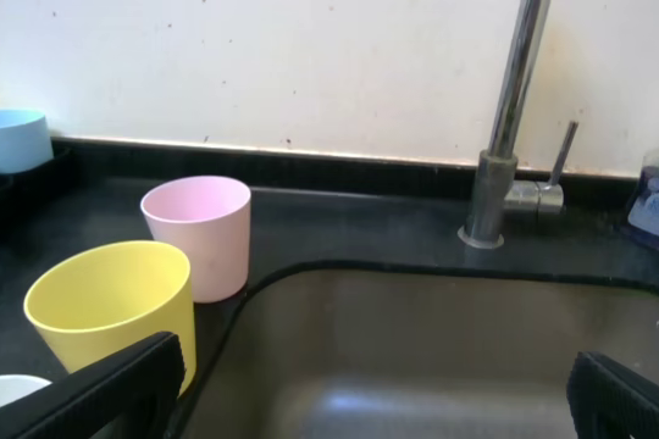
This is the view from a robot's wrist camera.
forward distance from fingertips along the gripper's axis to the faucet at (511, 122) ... 30.0 centimeters
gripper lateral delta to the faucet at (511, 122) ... right: 12.0 centimeters
